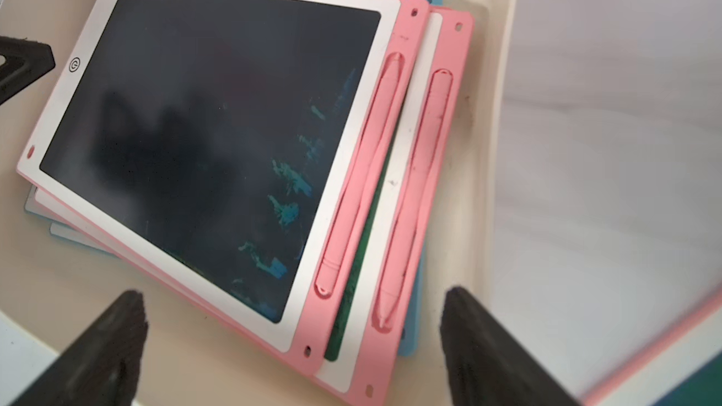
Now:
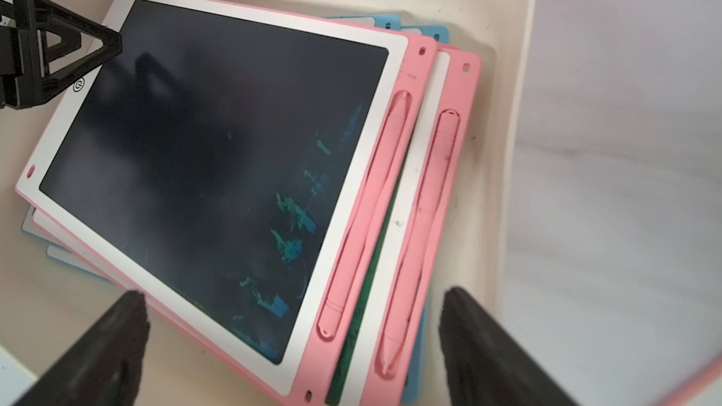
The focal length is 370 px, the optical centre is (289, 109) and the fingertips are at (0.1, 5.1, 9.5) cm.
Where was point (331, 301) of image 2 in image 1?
[327, 260]
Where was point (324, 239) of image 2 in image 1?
[320, 201]
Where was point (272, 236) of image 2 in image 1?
[269, 201]
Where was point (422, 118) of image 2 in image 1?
[415, 78]
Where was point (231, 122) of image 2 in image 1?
[226, 94]
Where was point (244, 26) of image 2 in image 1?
out of view
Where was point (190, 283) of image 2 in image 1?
[191, 251]
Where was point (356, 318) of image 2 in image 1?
[353, 275]
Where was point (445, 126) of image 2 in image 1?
[438, 86]
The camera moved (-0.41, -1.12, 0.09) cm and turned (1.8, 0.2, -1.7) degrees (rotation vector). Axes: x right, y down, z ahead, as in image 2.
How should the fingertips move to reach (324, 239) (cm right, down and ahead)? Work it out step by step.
Match in image 1: (320, 201)
Lens distortion: small, but non-square pixels can throw off triangulation
Depth ≈ 19.2 cm
Right of the camera ≈ 1.8 cm
Down from the camera ≈ 6.3 cm
Offset = (right, down, depth) − fingertips = (1.8, 6.3, 19.2) − (0.1, 5.1, 9.5) = (1.7, 1.2, 9.7) cm
Between the fingers? no
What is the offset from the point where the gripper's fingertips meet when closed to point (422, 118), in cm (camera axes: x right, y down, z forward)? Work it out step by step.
Match in image 1: (415, 78)
Lens distortion: small, but non-square pixels can throw off triangulation
Depth ≈ 19.5 cm
Right of the camera = (x − centre x) × depth ÷ focal length = (422 − 289) × 19.5 ÷ 370 = 7.0 cm
Down from the camera = (y − centre y) × depth ÷ focal length = (118 − 109) × 19.5 ÷ 370 = 0.5 cm
Offset = (right, down, depth) − fingertips = (7.0, 0.5, 19.5) − (0.1, 5.1, 9.5) = (6.9, -4.6, 10.0) cm
Between the fingers? no
